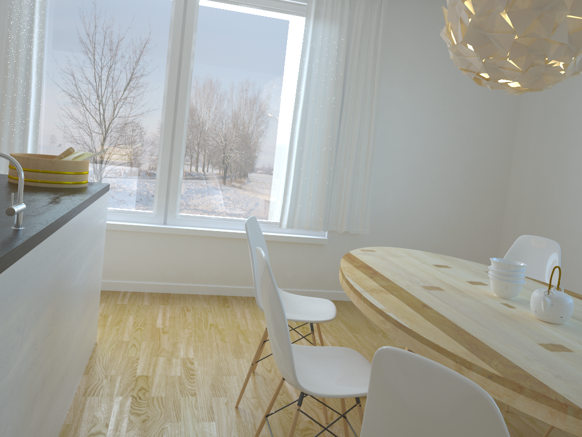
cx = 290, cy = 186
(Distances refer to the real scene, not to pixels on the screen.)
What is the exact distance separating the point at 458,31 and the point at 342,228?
248 cm

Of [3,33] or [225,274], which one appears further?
[225,274]

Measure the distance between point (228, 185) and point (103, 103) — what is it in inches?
46.1

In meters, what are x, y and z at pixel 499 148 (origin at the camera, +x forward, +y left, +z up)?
(4.63, -1.92, 0.35)

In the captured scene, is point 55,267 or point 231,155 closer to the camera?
point 55,267

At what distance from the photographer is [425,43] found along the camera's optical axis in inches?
172

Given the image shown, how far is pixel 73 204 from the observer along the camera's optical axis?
79.0 inches

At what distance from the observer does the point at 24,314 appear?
138 centimetres

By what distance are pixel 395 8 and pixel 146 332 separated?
10.6ft

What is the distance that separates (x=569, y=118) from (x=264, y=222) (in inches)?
103

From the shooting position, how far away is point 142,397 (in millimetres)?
2428

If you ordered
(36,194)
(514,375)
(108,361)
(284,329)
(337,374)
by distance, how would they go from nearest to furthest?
(514,375) → (284,329) → (337,374) → (36,194) → (108,361)

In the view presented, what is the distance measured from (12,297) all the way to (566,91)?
13.8 feet

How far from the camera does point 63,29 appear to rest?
382 cm

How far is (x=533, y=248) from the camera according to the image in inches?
123

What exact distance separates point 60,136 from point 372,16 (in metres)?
2.69

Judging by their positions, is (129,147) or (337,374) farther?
(129,147)

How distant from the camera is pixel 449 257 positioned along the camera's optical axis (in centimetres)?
302

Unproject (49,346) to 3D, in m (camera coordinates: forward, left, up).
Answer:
(1.72, 0.83, -0.55)

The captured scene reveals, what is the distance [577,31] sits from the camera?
5.82 ft

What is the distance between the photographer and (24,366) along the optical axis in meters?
1.42

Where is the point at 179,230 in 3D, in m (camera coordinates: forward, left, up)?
(4.02, 0.89, -0.35)

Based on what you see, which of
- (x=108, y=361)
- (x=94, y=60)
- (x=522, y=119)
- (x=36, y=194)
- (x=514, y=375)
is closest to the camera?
(x=514, y=375)
